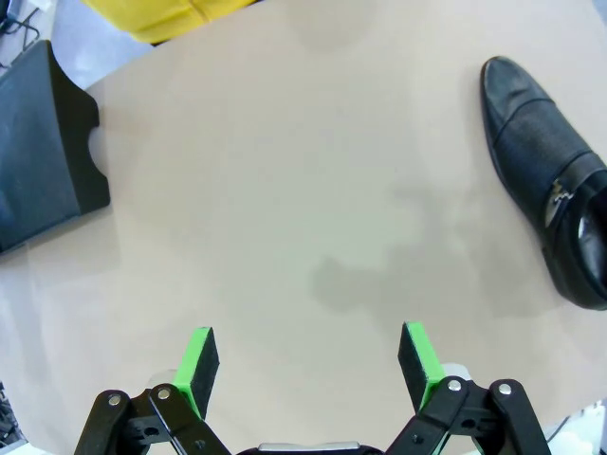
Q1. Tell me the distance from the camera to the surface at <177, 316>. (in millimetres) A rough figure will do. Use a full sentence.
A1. The distance between the lens and the surface at <177, 316> is 382 millimeters.

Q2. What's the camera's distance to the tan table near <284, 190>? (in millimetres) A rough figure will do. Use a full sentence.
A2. In camera coordinates, the tan table near <284, 190> has a depth of 357 millimeters.

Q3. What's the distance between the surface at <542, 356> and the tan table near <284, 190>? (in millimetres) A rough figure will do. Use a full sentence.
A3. The vector from the surface at <542, 356> to the tan table near <284, 190> has a length of 343 millimeters.

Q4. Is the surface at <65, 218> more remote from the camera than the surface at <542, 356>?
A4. yes

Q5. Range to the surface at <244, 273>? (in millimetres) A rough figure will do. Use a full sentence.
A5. The distance between the lens and the surface at <244, 273> is 365 millimeters.

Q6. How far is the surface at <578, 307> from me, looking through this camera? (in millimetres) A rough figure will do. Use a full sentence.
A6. The distance between the lens and the surface at <578, 307> is 291 millimeters.

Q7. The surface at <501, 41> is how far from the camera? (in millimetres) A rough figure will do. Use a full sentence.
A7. The distance between the lens and the surface at <501, 41> is 306 millimeters.

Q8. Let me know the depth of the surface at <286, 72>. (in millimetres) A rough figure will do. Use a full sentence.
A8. The surface at <286, 72> has a depth from the camera of 356 millimeters.

